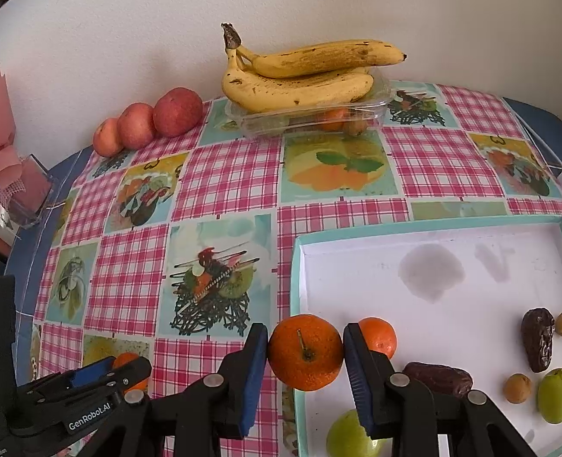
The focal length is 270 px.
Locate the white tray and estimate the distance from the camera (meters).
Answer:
(434, 234), 0.202 meters

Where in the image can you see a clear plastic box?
[304, 117]

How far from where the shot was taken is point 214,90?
40.5 cm

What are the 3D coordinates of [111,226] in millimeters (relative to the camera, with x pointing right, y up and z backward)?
(-232, 10, -309)

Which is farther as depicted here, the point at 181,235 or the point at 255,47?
the point at 255,47

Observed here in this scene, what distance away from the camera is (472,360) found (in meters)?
0.150

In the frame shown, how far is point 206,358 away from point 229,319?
0.041 metres

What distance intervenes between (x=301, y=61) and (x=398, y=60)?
114 mm

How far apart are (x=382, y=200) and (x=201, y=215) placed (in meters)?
0.185

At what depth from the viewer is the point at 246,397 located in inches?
2.58

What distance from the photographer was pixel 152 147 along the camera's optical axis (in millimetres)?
386

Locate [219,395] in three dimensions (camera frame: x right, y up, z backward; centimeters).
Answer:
(-1.9, -4.8, -6.5)

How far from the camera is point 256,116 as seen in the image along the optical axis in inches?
10.24

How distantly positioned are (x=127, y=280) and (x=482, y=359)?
36.1cm

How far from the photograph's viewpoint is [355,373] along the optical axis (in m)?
0.082

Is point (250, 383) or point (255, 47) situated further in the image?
point (255, 47)

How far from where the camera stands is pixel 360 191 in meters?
0.248

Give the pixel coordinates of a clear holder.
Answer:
(33,190)

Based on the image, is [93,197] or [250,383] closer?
[250,383]

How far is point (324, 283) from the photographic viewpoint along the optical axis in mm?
212
